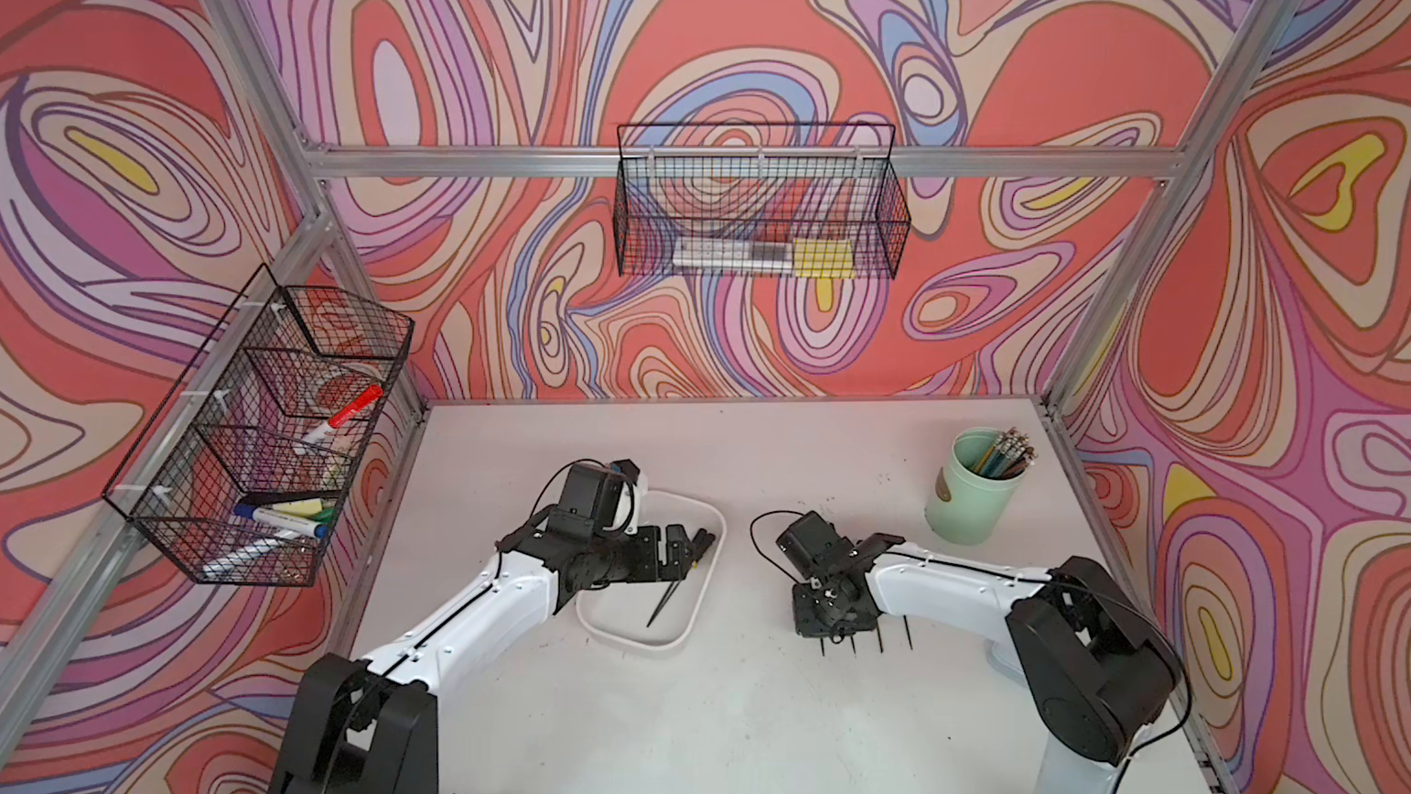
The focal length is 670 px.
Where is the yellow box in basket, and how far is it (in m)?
(809, 250), 0.926 m
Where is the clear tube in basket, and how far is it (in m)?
(762, 255), 0.834 m
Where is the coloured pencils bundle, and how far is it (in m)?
(1008, 453), 0.916 m
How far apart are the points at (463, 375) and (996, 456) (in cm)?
90.5
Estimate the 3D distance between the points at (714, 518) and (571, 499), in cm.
35.0
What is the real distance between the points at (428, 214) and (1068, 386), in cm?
111.5
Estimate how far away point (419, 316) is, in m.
1.118
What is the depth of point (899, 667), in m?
0.925
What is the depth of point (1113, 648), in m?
0.521
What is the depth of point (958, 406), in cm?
126.0
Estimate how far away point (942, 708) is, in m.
0.880
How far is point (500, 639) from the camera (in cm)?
54.6
